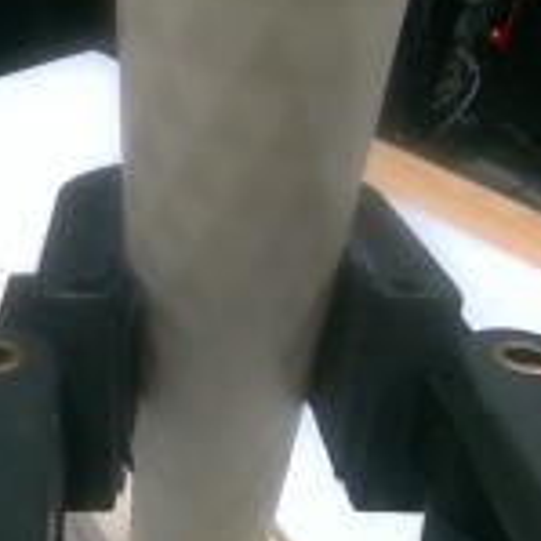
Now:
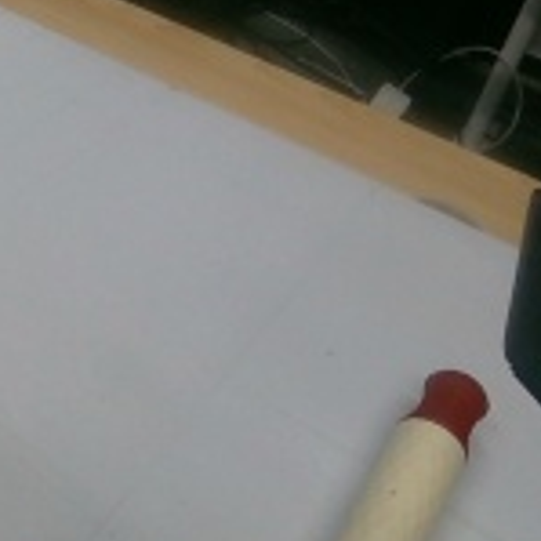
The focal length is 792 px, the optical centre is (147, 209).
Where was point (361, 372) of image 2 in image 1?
out of view
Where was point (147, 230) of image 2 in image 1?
out of view
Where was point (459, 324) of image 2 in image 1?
out of view
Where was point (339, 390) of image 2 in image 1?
out of view
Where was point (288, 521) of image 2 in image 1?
out of view
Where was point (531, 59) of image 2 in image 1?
out of view
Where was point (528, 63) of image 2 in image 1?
out of view
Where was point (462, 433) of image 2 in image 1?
out of view
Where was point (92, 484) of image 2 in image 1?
out of view
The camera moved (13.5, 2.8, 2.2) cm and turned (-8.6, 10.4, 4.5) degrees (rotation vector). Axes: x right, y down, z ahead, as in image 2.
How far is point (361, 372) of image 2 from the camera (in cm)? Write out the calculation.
In image 1: out of view, so can't triangulate
Depth ≈ 29.0 cm
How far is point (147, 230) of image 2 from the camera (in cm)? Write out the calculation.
In image 1: out of view, so can't triangulate
Depth ≈ 33.5 cm
